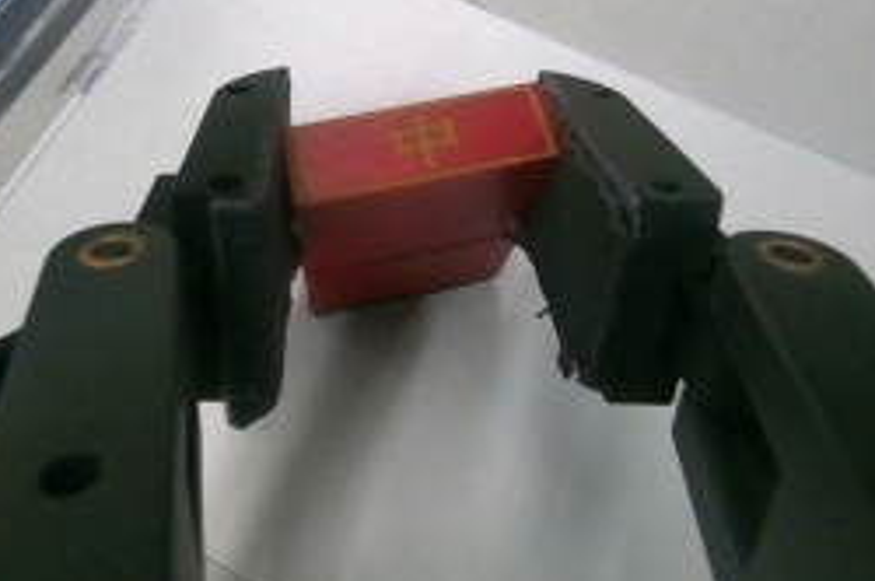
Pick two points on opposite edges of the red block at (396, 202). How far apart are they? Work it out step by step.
Actual span ≈ 3.0 cm
Opposite edges: (294, 222), (552, 173)
Span in the image = √((552 - 294)² + (222 - 173)²) = 263 px
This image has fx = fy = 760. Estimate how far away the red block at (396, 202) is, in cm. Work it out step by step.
Depth = focal length × actual span / span in the image = 760 × 3.0 / 263 = 8.7 cm
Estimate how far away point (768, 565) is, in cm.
6.2
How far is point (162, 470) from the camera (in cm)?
5.0
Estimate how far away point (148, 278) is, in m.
0.068
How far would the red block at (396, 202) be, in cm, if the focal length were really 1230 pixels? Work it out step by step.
Depth = focal length × actual span / span in the image = 1230 × 3.0 / 263 = 14.0 cm
